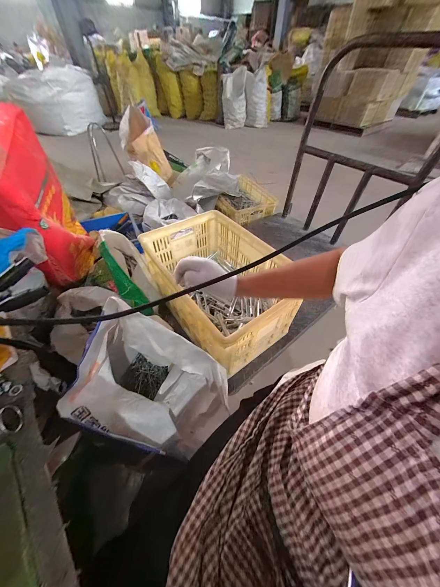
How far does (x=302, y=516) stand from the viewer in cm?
22.4

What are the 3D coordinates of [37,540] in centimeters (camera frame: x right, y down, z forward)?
(-15.5, 21.0, 17.5)

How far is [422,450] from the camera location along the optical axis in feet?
0.404

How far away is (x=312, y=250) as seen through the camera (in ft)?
3.387

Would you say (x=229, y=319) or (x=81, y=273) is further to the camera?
(x=81, y=273)

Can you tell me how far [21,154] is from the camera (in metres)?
0.523

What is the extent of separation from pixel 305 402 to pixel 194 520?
18.8cm

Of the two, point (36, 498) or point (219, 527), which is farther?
point (219, 527)

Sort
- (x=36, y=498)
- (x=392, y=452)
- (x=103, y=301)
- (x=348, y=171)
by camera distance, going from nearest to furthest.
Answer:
1. (x=392, y=452)
2. (x=36, y=498)
3. (x=103, y=301)
4. (x=348, y=171)

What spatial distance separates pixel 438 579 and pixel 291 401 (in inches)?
7.59

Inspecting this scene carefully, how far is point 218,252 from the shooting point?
859mm

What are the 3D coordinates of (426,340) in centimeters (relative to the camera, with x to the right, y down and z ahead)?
(13.6, 3.1, 13.5)

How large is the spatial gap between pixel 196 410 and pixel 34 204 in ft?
2.312

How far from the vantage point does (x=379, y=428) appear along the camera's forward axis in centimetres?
14.4

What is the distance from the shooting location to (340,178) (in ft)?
3.225

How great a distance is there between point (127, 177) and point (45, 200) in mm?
953

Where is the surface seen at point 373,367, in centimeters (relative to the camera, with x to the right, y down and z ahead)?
(12.0, 5.8, 16.1)

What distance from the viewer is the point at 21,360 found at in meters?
0.277

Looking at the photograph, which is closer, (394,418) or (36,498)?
(394,418)

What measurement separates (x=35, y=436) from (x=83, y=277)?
758 millimetres

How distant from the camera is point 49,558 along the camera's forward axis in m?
0.171

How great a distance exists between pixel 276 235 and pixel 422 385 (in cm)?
107.3

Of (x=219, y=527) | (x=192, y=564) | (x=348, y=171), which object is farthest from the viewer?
(x=348, y=171)
